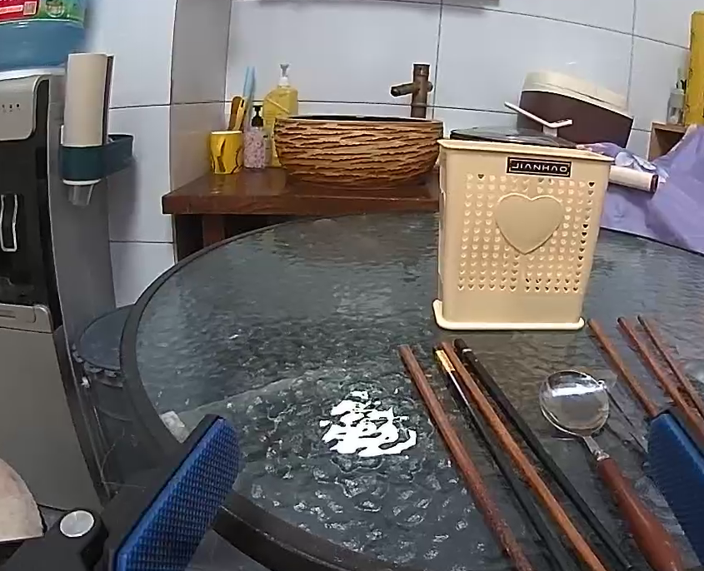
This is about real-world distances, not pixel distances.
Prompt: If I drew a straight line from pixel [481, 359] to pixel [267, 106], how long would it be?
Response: approx 110.4 cm

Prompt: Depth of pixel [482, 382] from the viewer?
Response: Roughly 34.7 cm.

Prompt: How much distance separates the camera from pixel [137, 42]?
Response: Maybe 93.8 cm.

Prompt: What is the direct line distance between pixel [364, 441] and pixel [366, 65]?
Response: The distance is about 124.0 cm.

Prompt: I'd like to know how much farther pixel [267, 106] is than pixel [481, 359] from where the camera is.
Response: It's 91.1 cm farther away.

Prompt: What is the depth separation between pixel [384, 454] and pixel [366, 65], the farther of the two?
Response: About 103.9 cm.

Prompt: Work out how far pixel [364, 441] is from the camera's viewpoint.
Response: Approximately 28.9 cm.

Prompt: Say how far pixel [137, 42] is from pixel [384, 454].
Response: Close to 102.0 cm.

